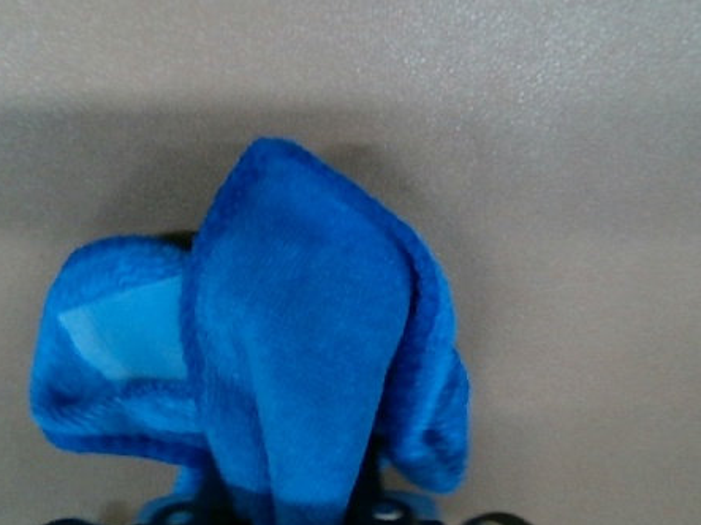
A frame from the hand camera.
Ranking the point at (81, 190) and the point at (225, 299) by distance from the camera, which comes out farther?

point at (81, 190)

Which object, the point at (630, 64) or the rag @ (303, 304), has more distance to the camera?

point at (630, 64)

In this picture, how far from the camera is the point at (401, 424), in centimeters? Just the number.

12.9

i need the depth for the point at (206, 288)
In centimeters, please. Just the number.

11.7

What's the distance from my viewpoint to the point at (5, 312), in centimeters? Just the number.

14.8

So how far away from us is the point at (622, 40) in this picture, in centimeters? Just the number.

13.2

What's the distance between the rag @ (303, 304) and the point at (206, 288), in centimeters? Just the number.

1.9

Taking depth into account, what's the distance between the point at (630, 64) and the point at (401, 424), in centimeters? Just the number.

9.2

